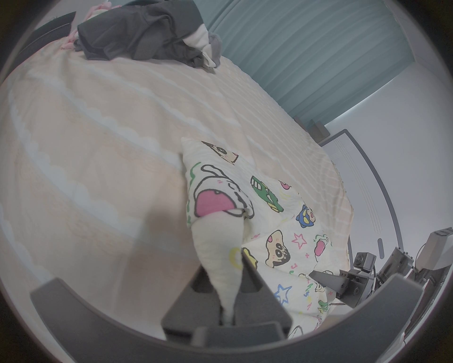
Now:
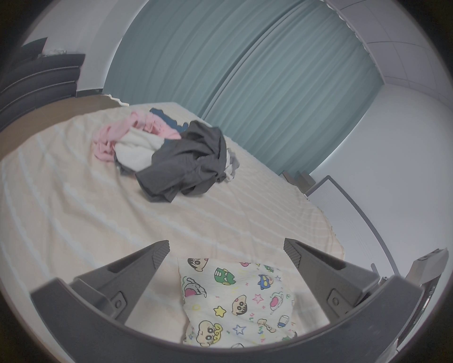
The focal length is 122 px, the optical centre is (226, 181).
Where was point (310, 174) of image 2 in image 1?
[325, 125]
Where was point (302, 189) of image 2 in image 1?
[315, 138]
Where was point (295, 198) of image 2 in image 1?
[305, 139]
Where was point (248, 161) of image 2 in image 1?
[250, 82]
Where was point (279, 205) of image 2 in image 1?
[284, 129]
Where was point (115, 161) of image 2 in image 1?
out of view
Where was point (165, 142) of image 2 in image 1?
out of view
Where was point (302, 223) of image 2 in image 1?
[310, 161]
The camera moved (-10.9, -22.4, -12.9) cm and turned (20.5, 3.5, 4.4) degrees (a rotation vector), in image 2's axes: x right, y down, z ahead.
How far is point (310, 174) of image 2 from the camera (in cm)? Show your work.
In image 1: (325, 125)
Lens distortion: too large to triangulate
Depth by eye ≈ 167.2 cm
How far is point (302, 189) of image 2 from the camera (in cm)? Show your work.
In image 1: (315, 138)
Lens distortion: too large to triangulate
Depth by eye ≈ 162.2 cm
